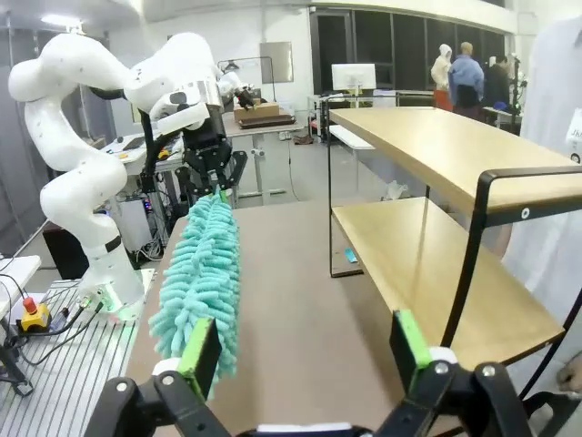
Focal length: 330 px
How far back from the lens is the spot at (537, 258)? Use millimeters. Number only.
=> 477
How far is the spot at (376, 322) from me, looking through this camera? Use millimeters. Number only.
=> 553
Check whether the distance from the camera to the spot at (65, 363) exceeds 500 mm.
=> Yes
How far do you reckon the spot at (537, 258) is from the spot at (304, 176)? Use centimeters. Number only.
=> 344.8
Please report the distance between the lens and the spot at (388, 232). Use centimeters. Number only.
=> 51.0
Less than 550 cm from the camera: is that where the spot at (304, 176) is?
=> Yes
